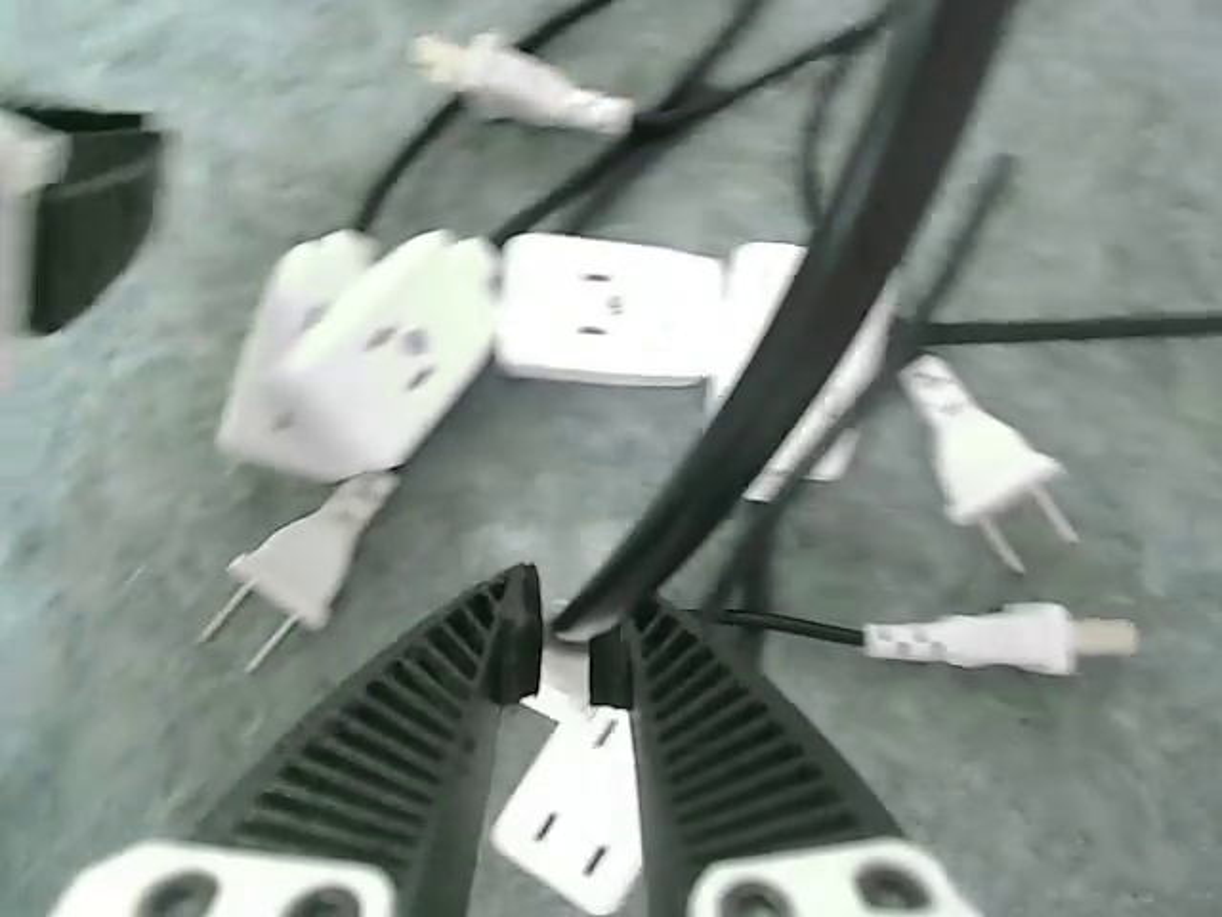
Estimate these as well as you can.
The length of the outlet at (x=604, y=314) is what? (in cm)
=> 4.9 centimetres
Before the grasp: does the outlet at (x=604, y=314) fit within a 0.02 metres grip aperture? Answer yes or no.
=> no
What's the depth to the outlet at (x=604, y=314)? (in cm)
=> 19.5 centimetres
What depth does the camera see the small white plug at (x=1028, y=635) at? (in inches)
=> 7.2 inches
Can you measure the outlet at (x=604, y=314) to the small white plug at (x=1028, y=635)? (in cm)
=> 11.5 centimetres
